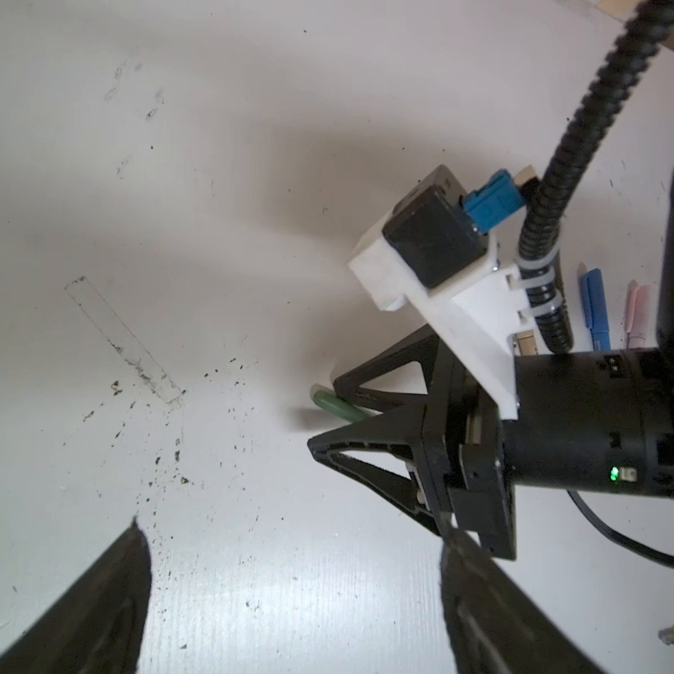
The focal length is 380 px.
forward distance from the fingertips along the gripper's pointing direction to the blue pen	272 millimeters
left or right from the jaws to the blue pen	Right
